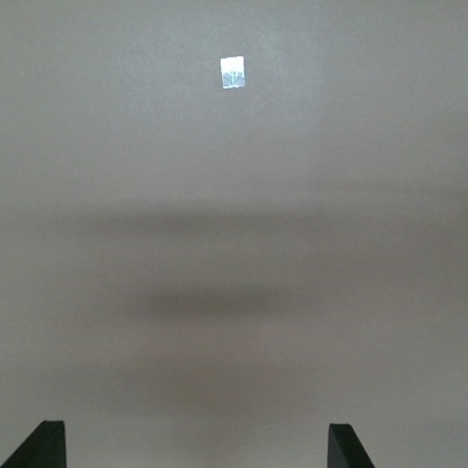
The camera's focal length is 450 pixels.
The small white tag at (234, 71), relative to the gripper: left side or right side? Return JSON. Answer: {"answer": "right"}
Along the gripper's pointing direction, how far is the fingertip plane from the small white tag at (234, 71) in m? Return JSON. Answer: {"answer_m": 0.330}
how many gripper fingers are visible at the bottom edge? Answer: Two gripper fingers are visible.
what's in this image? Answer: A plain grey surface with blurry darker smudges, a small shiny whitish square near the top, and two black gripper fingertips at the bottom corners.
